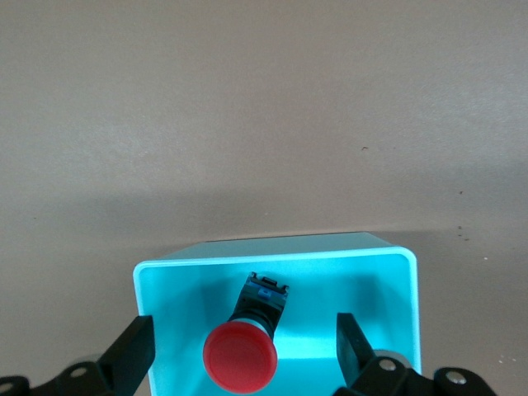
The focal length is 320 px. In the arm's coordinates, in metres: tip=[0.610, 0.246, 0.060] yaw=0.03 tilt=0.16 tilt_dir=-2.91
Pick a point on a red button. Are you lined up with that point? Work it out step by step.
Red button: pixel (239, 356)
Where the gripper would land: (246, 322)
Gap right in the image ≈ -0.002 m
Gap up in the image ≈ -0.013 m
Image right, in the arm's axes = (cos(yaw), sin(yaw)) = (cos(0.03), sin(0.03)) = (1.000, 0.030)
Image up, in the arm's axes = (-sin(yaw), cos(yaw)) = (-0.030, 1.000)
Move = gap right · image right + gap up · image up = -0.002 · (1.000, 0.030) + (-0.013) · (-0.030, 1.000) = (-0.002, -0.013) m
New position = tip + move = (0.610, 0.246) + (-0.002, -0.013) = (0.608, 0.233) m
Length of the move = √((-0.002)² + (-0.013)²) = 0.013 m
Lined up (within 0.02 m)? 0.013 < 0.02, so yes
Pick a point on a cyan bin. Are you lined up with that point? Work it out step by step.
Cyan bin: pixel (272, 257)
Where the gripper would land: (246, 322)
Gap right in the image ≈ 0.014 m
Gap up in the image ≈ 0.035 m
Image right, in the arm's axes = (cos(yaw), sin(yaw)) = (cos(0.03), sin(0.03)) = (1.000, 0.030)
Image up, in the arm's axes = (-sin(yaw), cos(yaw)) = (-0.030, 1.000)
Move = gap right · image right + gap up · image up = 0.014 · (1.000, 0.030) + 0.035 · (-0.030, 1.000) = (0.013, 0.035) m
New position = tip + move = (0.610, 0.246) + (0.013, 0.035) = (0.623, 0.281) m
Length of the move = √(0.013² + 0.035²) = 0.037 m
Lined up (within 0.02 m)? 0.037 ≥ 0.02, so no
